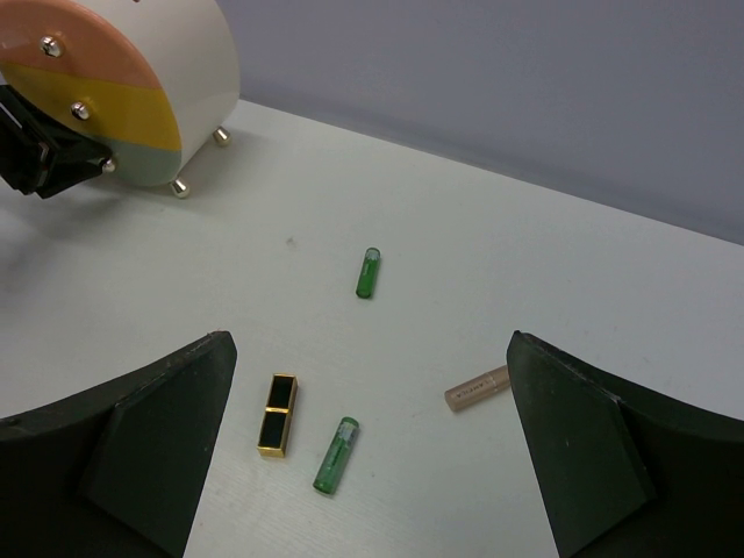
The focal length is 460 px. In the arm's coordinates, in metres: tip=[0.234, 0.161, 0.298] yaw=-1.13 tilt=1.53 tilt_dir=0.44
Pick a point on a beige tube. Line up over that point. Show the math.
Beige tube: pixel (479, 388)
Spot straight below the gripper: (363, 525)
Error right in the image ≈ 0.112 m
Error up in the image ≈ 0.120 m
Image right, in the arm's axes = (cos(yaw), sin(yaw)) = (cos(-1.13), sin(-1.13)) = (0.427, -0.904)
Image up, in the arm's axes = (-sin(yaw), cos(yaw)) = (0.904, 0.427)
Move = error right × image right + error up × image up = 0.112 × (0.427, -0.904) + 0.120 × (0.904, 0.427) = (0.156, -0.050) m
Target = tip + move = (0.234, 0.161) + (0.156, -0.050) = (0.390, 0.111) m
Length of the move = √(0.156² + (-0.050)²) = 0.164 m
Lined up before moving (within 0.02 m)? 0.164 ≥ 0.02, so no
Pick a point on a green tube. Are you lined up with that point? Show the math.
Green tube: pixel (329, 476)
Spot straight below the gripper: (363, 525)
Error right in the image ≈ -0.030 m
Error up in the image ≈ 0.036 m
Image right, in the arm's axes = (cos(yaw), sin(yaw)) = (cos(-1.13), sin(-1.13)) = (0.427, -0.904)
Image up, in the arm's axes = (-sin(yaw), cos(yaw)) = (0.904, 0.427)
Move = error right × image right + error up × image up = -0.030 × (0.427, -0.904) + 0.036 × (0.904, 0.427) = (0.020, 0.042) m
Target = tip + move = (0.234, 0.161) + (0.020, 0.042) = (0.254, 0.203) m
Length of the move = √(0.020² + 0.042²) = 0.047 m
Lined up (within 0.02 m)? 0.047 ≥ 0.02, so no
